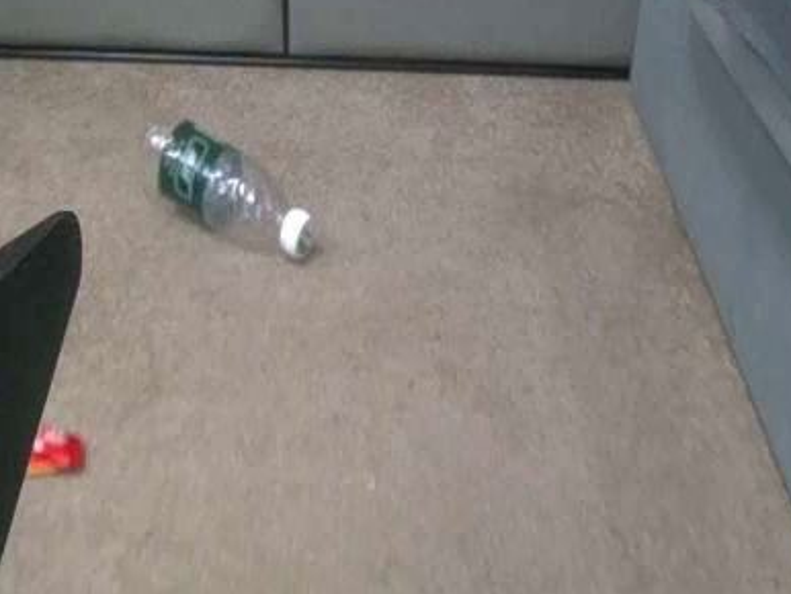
Give me the depth of the green bottle. Reply in plain English.
Roughly 90cm from the viewpoint.
What does the green bottle measure lengthwise? Reply in plain English.
18cm, roughly.
